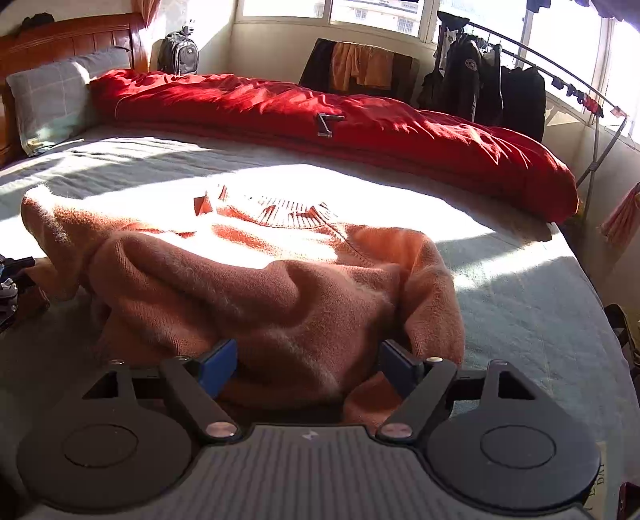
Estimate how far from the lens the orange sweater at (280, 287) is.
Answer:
Its depth is about 21.5 centimeters.
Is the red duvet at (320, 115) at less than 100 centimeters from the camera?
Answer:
Yes.
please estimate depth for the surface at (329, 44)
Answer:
Estimated at 138.2 centimeters.
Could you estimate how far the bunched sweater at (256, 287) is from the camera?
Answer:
That's 20.5 centimeters.
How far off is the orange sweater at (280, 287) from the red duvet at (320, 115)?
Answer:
67.8 centimeters or so.
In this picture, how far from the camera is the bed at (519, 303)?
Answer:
The depth is 37.3 centimeters.
